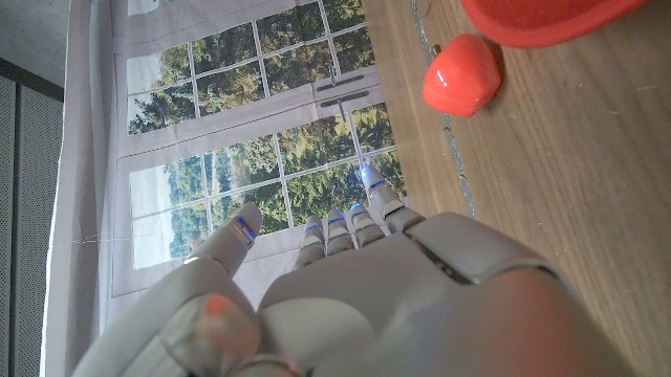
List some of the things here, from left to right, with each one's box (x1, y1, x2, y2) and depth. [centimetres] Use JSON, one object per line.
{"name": "window print curtain", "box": [41, 0, 406, 376], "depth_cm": 63.9}
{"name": "glossy red plastic object", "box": [424, 35, 501, 117], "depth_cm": 19.2}

